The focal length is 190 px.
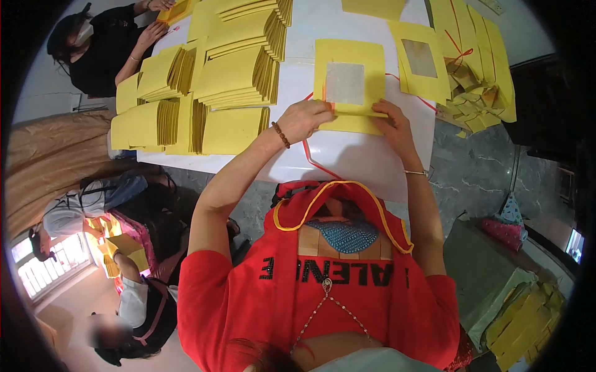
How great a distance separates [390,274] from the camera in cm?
17.8

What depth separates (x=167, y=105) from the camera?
364mm

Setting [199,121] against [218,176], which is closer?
[218,176]

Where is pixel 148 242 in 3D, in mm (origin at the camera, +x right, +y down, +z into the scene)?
(-884, 314, 833)

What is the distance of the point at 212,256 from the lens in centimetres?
23.0

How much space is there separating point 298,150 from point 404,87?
0.318 meters

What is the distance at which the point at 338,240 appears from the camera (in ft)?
0.705

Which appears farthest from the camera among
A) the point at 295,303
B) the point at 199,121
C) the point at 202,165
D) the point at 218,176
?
the point at 202,165

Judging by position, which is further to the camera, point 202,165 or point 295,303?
point 202,165

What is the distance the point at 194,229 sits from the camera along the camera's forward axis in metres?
0.278

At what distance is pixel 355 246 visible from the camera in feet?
0.683

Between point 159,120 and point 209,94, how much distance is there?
0.480 feet

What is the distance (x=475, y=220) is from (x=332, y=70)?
74.14 inches

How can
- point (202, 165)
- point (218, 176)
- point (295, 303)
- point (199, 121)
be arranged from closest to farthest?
point (295, 303), point (218, 176), point (199, 121), point (202, 165)

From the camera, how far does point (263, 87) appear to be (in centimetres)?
36.5

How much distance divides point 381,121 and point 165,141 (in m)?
0.506

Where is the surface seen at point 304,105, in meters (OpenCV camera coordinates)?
(0.012, -0.154, 0.328)

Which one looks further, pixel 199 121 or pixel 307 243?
pixel 199 121

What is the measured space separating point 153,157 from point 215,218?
493 millimetres

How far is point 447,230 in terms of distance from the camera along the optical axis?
1.309m

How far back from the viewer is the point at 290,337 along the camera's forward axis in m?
0.133

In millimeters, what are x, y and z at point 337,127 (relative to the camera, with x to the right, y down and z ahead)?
(85, -132, 390)

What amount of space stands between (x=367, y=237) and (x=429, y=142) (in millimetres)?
344
